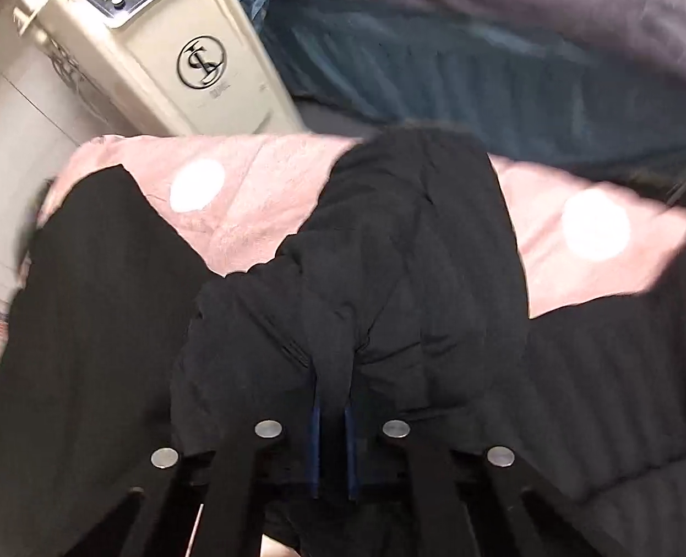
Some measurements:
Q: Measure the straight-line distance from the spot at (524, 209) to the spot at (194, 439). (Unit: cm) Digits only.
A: 26.0
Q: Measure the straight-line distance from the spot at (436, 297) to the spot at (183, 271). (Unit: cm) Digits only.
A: 16.1
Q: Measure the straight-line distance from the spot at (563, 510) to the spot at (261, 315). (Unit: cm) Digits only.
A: 10.9
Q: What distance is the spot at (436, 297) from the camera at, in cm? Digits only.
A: 13.7
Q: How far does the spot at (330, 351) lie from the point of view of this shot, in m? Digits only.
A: 0.111
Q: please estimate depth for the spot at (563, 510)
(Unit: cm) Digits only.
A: 4.5
